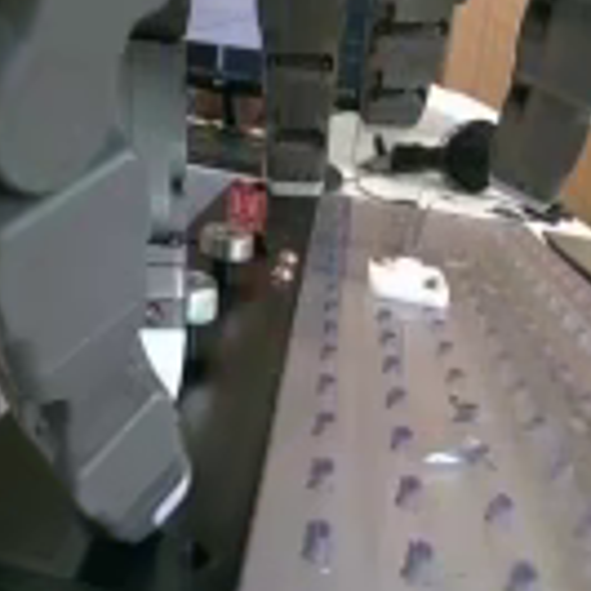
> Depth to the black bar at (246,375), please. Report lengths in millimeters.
194 mm
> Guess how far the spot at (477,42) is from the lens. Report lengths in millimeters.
2521 mm
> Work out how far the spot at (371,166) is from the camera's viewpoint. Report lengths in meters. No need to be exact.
1.17 m
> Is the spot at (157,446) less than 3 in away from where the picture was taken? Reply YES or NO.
NO
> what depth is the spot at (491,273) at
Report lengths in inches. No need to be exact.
15 in
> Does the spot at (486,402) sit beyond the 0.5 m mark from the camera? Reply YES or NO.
NO
